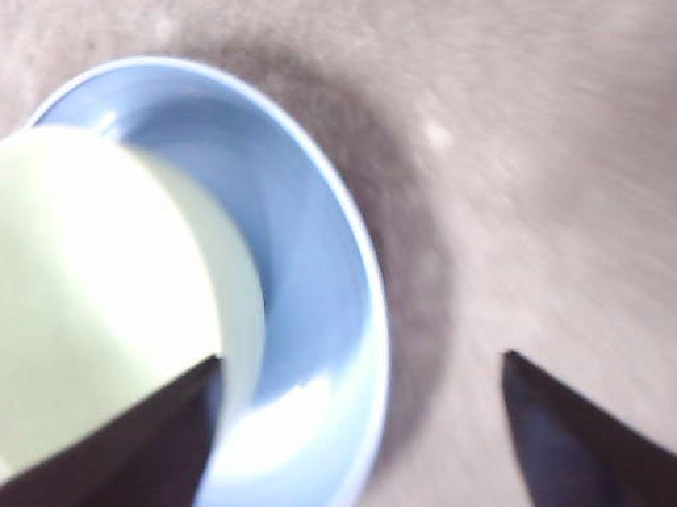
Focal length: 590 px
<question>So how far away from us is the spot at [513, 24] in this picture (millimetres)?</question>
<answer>~171 millimetres</answer>
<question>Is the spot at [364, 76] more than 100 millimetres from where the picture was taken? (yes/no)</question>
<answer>yes</answer>
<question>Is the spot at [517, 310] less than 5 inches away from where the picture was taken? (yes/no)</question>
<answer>no</answer>
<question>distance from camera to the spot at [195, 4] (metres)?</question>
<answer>~0.223 metres</answer>
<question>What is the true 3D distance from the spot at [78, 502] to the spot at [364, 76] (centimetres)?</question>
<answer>~15.5 centimetres</answer>
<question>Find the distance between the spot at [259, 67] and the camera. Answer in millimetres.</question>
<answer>~214 millimetres</answer>
